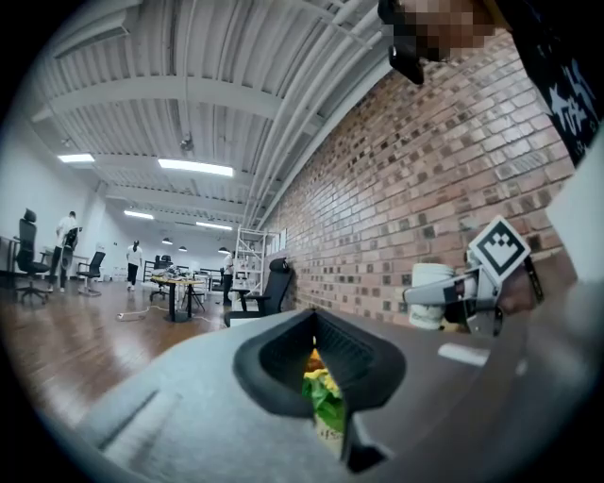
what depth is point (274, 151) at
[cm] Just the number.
206.5
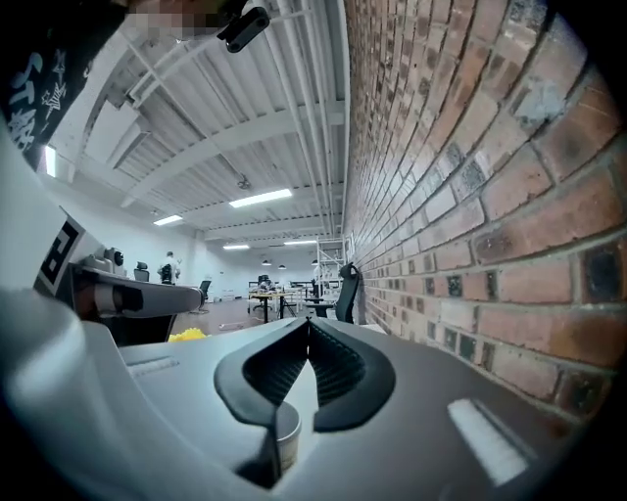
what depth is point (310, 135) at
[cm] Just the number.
174.9
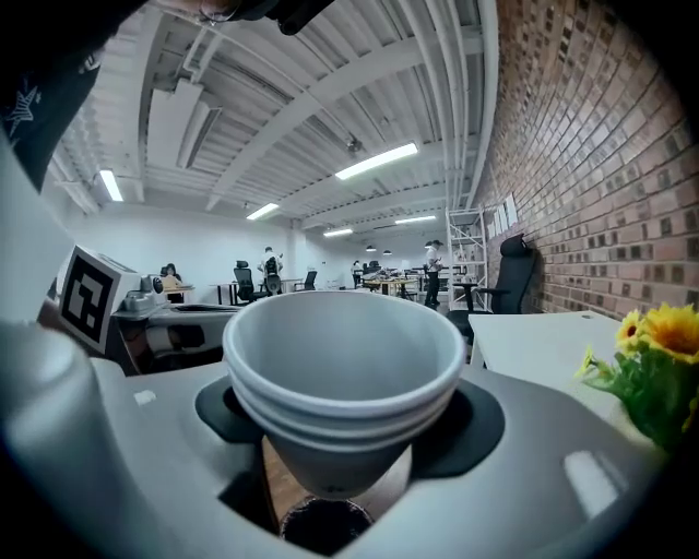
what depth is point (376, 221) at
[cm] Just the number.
463.5
